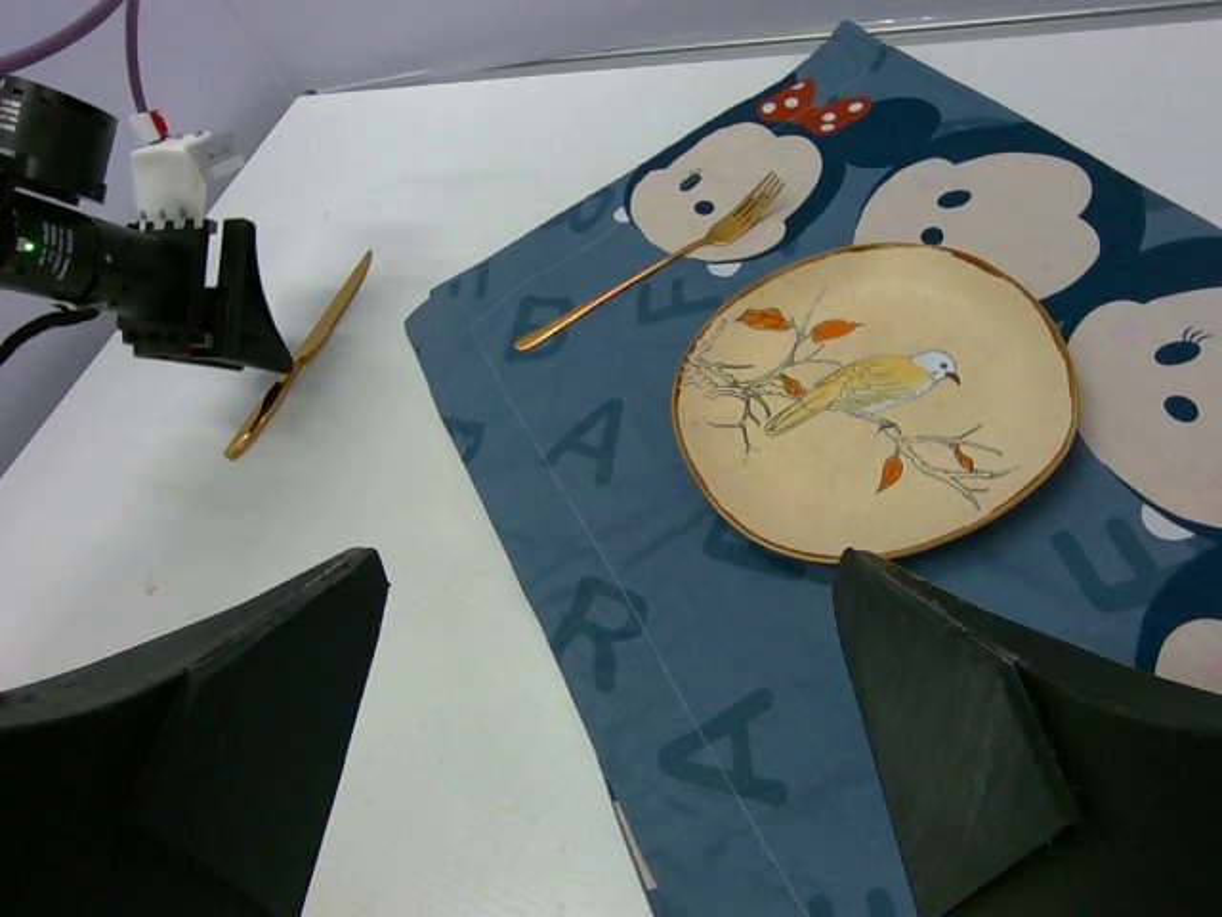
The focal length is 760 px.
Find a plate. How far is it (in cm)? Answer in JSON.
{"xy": [875, 400], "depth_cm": 40.1}
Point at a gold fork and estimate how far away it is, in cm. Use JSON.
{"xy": [745, 218], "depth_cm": 51.5}
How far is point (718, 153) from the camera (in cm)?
55.9
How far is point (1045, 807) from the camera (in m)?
0.07
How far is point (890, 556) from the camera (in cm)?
34.2
